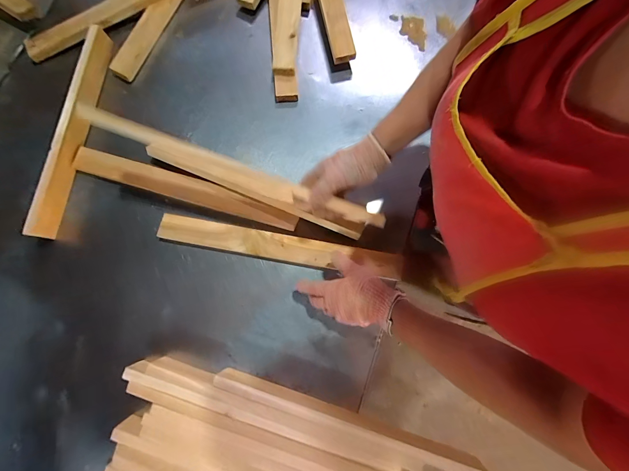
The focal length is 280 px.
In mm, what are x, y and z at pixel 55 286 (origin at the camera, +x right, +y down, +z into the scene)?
(-504, 99, 539)

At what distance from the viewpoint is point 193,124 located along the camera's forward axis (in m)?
0.645

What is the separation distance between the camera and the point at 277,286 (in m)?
0.564

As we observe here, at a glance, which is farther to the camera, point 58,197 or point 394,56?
point 394,56

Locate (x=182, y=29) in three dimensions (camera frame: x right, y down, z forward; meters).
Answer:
(-0.333, -0.519, 0.698)

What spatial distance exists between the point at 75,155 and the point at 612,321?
2.842 feet

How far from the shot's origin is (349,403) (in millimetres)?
596

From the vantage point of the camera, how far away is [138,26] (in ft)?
2.205

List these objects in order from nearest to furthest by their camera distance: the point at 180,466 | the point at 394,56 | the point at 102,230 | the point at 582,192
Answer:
the point at 582,192
the point at 180,466
the point at 102,230
the point at 394,56

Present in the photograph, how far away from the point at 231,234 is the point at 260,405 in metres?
0.315

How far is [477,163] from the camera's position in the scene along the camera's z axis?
0.648 ft

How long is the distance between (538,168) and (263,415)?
0.514m

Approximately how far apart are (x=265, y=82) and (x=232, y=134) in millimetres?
160

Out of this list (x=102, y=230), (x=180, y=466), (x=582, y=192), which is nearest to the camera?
(x=582, y=192)

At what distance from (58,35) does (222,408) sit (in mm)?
932

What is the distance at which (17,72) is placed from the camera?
0.679 metres

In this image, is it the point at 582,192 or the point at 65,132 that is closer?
the point at 582,192

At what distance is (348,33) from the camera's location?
0.645 metres

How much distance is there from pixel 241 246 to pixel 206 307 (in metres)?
0.143

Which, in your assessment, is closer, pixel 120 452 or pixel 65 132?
pixel 120 452

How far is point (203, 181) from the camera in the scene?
1.925 feet

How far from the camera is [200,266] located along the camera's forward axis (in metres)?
0.581

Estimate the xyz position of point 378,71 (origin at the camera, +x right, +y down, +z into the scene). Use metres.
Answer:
(0.154, -0.395, 0.666)
